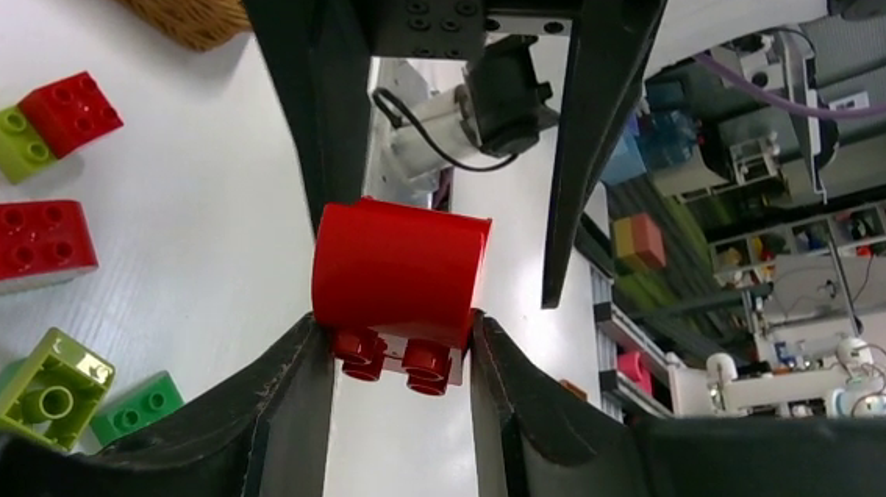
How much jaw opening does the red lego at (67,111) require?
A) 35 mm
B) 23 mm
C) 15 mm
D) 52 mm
A
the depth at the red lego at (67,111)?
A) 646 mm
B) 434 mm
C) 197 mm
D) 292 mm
D
